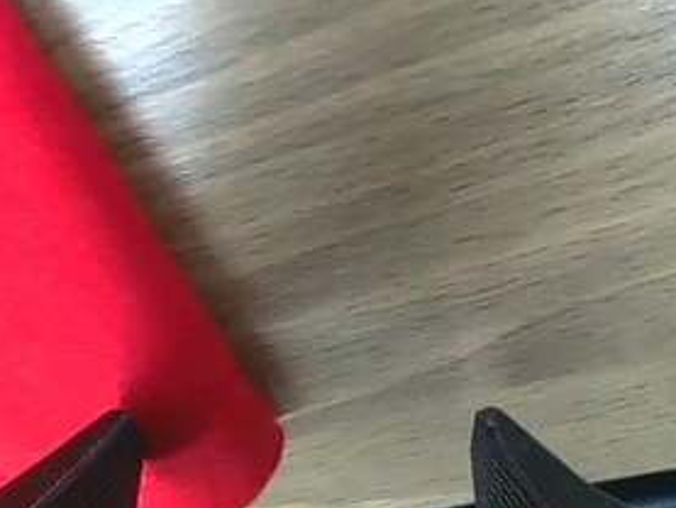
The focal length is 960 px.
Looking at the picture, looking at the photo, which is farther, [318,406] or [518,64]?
[318,406]

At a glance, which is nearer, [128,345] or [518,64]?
[518,64]

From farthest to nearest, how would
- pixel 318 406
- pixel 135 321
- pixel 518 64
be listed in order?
1. pixel 318 406
2. pixel 135 321
3. pixel 518 64

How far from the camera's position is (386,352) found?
15.4cm

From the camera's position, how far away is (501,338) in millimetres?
150

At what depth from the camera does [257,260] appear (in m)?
0.146

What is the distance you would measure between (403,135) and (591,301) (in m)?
0.039

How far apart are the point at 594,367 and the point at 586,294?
1.5 centimetres

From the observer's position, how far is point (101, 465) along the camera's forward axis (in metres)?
0.126

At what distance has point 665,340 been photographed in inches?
5.77

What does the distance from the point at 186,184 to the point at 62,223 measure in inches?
0.72

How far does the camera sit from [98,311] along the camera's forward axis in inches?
5.62

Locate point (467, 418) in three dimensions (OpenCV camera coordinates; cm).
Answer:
(2.2, 2.8, 16.1)

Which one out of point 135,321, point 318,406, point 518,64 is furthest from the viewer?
point 318,406

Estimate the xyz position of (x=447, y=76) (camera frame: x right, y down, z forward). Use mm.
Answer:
(14, -23, 124)

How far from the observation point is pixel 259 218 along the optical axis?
0.141 meters

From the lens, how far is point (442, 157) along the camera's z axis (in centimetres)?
13.2

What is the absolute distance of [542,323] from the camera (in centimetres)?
14.7

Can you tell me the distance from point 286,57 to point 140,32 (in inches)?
0.76

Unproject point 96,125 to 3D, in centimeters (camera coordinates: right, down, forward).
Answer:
(-3.4, -1.8, 13.4)

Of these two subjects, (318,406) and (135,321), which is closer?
(135,321)

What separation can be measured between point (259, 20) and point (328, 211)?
0.030 meters
